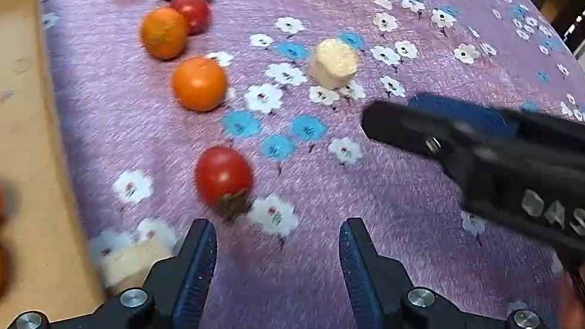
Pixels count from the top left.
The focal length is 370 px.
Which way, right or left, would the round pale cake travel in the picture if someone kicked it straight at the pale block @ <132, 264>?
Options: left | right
left
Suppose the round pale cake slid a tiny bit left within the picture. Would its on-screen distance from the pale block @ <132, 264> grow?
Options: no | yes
no
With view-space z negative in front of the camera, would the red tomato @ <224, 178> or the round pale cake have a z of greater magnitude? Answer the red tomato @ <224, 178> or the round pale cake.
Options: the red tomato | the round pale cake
the round pale cake
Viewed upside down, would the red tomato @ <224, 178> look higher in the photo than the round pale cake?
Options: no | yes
yes
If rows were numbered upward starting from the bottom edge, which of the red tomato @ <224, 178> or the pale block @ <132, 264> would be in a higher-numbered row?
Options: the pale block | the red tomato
the red tomato
